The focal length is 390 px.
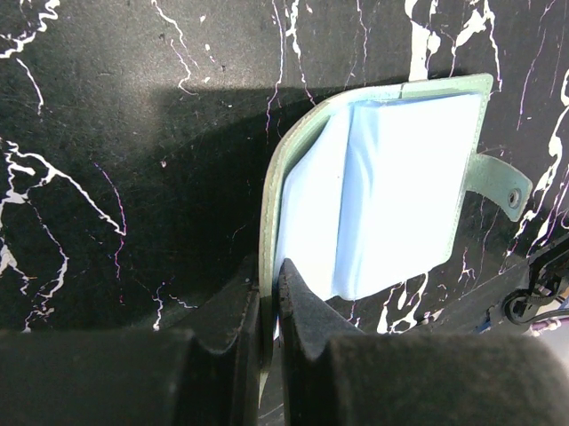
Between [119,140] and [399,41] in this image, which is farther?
[399,41]

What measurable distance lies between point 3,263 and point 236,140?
80mm

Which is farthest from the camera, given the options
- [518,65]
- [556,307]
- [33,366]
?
[556,307]

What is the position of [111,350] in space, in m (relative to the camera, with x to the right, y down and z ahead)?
(-0.015, 0.012, 0.032)

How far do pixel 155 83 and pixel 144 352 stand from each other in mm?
95

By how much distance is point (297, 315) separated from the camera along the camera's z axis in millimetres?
86

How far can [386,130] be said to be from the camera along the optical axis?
15.0cm

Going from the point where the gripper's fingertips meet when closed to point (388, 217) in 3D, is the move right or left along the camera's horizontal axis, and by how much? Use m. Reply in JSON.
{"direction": "right", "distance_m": 0.052}

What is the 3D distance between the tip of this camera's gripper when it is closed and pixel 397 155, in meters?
0.069

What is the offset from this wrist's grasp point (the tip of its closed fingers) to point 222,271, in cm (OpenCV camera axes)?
(-1.9, 0.4, 0.5)

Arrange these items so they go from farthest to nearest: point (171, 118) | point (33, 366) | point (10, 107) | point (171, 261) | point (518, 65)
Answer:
point (518, 65) > point (171, 261) > point (171, 118) > point (10, 107) > point (33, 366)

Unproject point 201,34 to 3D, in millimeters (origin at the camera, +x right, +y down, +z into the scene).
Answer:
(-24, -52, 110)

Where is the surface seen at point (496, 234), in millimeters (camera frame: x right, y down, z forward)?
(151, 16, 276)

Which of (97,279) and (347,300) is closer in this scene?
(97,279)

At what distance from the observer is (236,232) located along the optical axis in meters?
0.149

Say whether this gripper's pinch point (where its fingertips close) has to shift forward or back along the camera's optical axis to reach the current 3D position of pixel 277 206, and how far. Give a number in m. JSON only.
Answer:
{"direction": "back", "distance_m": 0.021}

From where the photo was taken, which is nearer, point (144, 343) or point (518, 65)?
point (144, 343)

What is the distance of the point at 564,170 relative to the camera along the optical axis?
289 millimetres

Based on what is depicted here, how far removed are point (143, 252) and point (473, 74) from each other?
16.7 cm

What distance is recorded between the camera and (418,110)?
0.510 ft

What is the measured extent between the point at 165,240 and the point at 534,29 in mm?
205

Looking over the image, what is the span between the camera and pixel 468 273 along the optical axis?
280 millimetres

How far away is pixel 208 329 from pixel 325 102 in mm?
94

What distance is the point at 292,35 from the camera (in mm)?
125

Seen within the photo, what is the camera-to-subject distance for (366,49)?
14.4 centimetres

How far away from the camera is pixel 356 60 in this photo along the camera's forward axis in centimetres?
14.4
